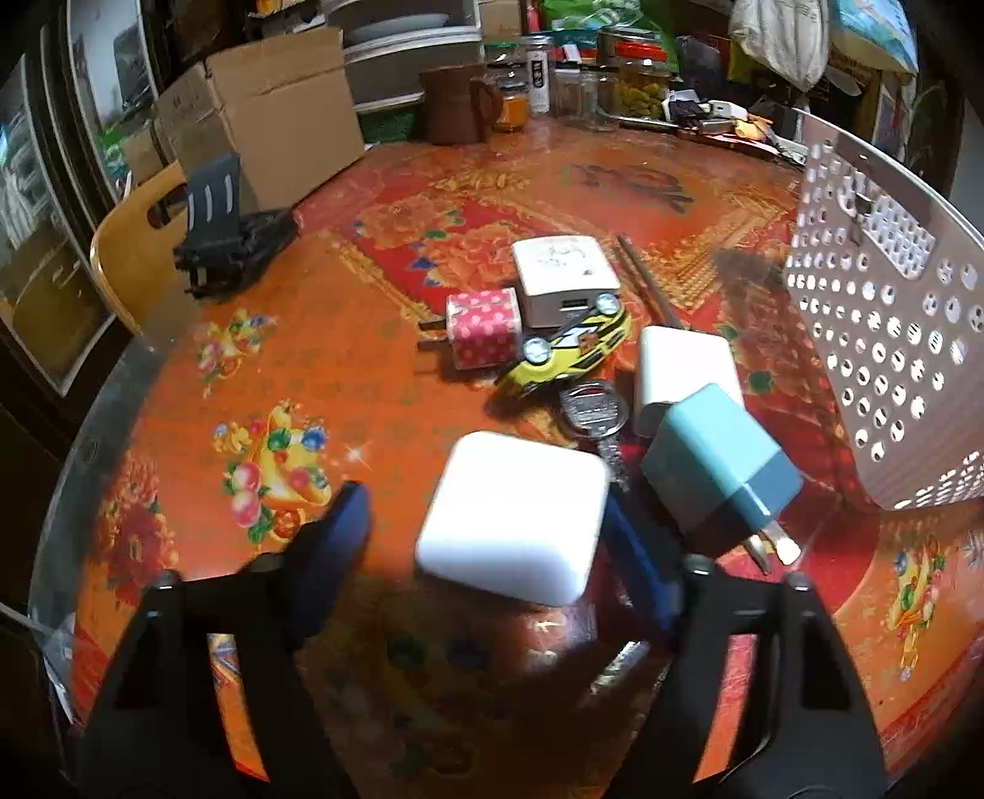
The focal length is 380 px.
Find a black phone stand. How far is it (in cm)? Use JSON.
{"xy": [230, 240], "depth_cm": 22.6}
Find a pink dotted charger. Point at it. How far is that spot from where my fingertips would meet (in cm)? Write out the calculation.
Where the fingertips would meet: at (480, 484), depth ≈ 13.1 cm
Pink dotted charger: at (483, 328), depth ≈ 15.0 cm
Forward = object depth - fingertip depth = 15.0 - 13.1 = 1.9 cm
Right of the fingertips ≈ 0.1 cm
Down from the fingertips ≈ -5.8 cm
Straight-line distance = sqrt(forward^2 + right^2 + down^2) = sqrt(1.9^2 + 0.1^2 + (-5.8)^2) = 6.1 cm
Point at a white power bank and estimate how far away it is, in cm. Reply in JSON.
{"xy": [566, 273], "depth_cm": 17.2}
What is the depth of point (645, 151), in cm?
37.9
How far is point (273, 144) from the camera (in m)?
0.288
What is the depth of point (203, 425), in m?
0.173
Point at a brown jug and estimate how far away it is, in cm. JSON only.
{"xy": [458, 104], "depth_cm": 37.9}
